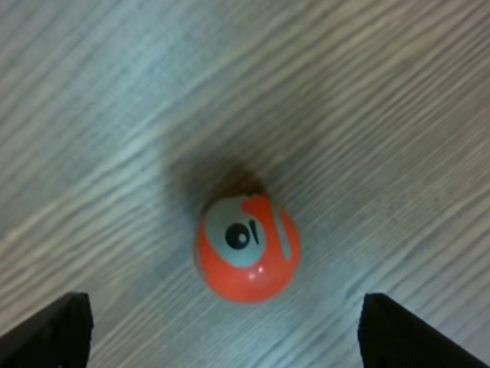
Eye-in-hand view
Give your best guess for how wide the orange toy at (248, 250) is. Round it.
5cm
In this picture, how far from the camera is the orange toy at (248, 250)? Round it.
20cm
